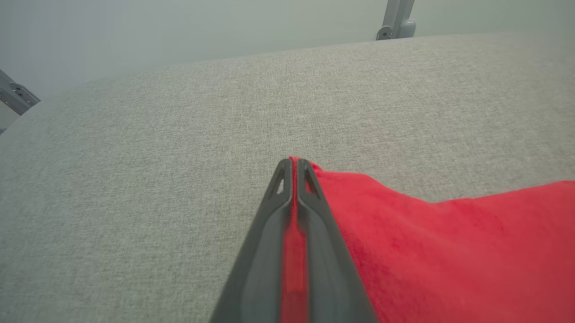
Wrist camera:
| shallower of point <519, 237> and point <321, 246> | Point <321, 246> |
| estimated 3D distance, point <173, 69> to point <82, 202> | 17 centimetres |
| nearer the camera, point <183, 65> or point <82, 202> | Point <82, 202> |
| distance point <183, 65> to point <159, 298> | 24 centimetres |
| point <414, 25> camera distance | 54 centimetres |
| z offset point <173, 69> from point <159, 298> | 14 centimetres |
